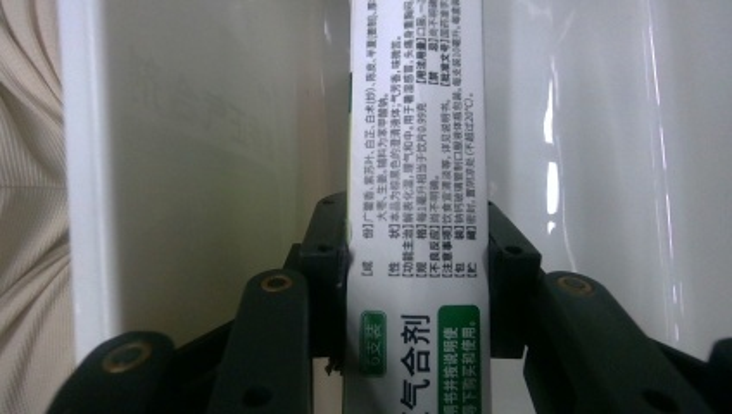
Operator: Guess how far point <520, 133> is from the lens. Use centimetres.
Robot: 17.3 cm
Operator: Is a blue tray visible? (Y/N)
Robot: N
